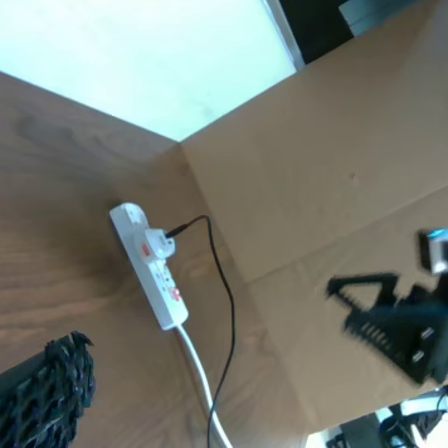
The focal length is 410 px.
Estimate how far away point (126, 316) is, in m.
0.564
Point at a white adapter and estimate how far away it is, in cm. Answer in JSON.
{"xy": [149, 246], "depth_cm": 60.8}
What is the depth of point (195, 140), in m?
1.072
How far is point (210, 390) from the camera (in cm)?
67.5
